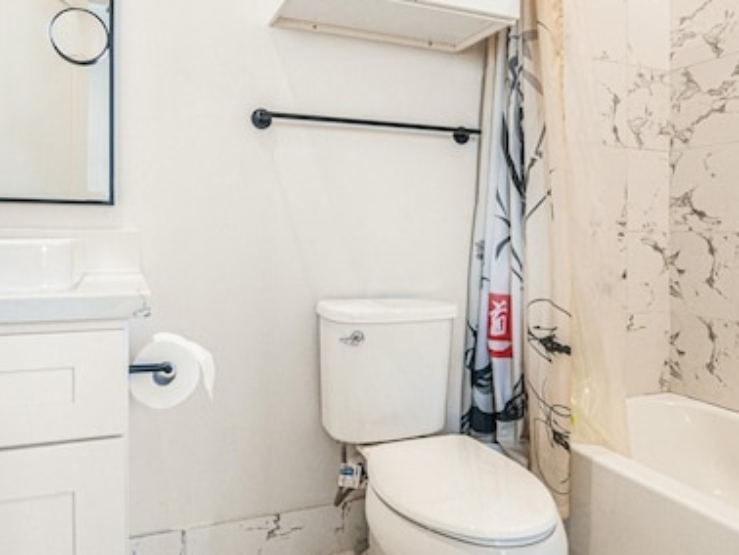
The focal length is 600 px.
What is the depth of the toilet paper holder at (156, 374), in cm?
121.0
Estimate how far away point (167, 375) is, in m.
1.206
